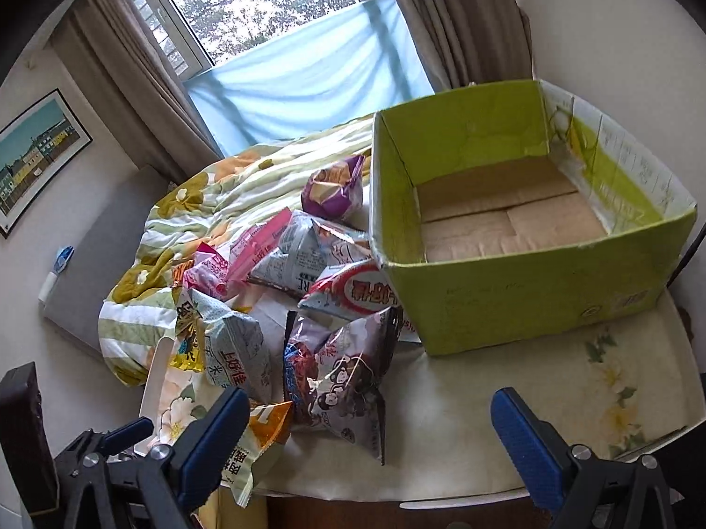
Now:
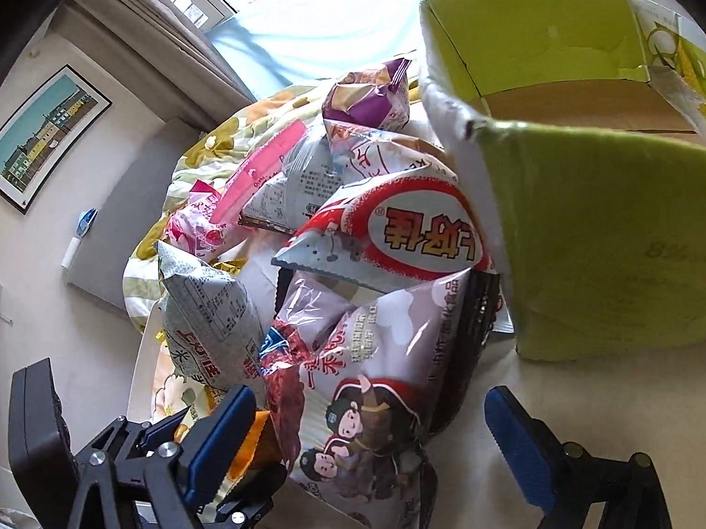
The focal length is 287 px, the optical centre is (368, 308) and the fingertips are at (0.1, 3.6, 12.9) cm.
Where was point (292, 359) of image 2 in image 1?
[304, 357]
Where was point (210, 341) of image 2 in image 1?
[245, 358]
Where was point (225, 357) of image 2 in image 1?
[251, 370]
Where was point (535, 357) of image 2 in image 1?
[435, 354]
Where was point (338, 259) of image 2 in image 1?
[329, 305]
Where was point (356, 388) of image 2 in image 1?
[343, 361]
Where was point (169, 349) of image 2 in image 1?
[197, 368]
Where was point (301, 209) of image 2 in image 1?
[296, 275]
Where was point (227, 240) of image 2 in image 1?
[230, 292]
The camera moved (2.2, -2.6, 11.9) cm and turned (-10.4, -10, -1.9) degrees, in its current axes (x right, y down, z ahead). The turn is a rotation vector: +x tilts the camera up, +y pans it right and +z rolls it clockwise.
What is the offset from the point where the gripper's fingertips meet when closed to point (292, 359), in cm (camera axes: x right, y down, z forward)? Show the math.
In image 1: (304, 357)
Lens distortion: small
With the camera's turn undone = (304, 357) rotated by (10.4, 10, 1.9) degrees = (355, 303)
Parallax in x = 355 - 292 = 63 px
Pixels from centre = 355 - 368 = -13 px
Depth = (focal length * move right - pixels from centre * move ahead) / parallax = (287 * 2.2 - (-13) * 11.9) / 63 = (631.4 - (-154.7)) / 63 = 786.1 / 63 = 12.5 cm
Right of the camera = (x - centre x) * depth / focal length = (292 - 368) * 12.5 / 287 = -3.3 cm
Down from the camera = (y - centre y) * depth / focal length = (359 - 308) * 12.5 / 287 = 2.2 cm
Offset = (right, down, depth) - fingertips = (-3.3, 2.2, 12.5) - (0.1, 3.6, 12.9) = (-3.4, -1.4, -0.4) cm
Would closing now pinch that exact spot? maybe
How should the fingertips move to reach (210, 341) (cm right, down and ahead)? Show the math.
In image 1: (245, 358)
Lens distortion: large, but it mostly cancels out here
With the camera's turn undone = (245, 358) rotated by (10.4, 10, 1.9) degrees = (301, 301)
Parallax in x = 301 - 210 = 91 px
Pixels from centre = 301 - 368 = -67 px
Depth = (focal length * move right - pixels from centre * move ahead) / parallax = (287 * 2.2 - (-67) * 11.9) / 91 = (631.4 - (-797.3)) / 91 = 1428.7 / 91 = 15.7 cm
Right of the camera ≈ -9.8 cm
Down from the camera ≈ 2.0 cm
Offset = (right, down, depth) - fingertips = (-9.8, 2.0, 15.7) - (0.1, 3.6, 12.9) = (-9.9, -1.6, 2.8) cm
Would closing now pinch that exact spot? no
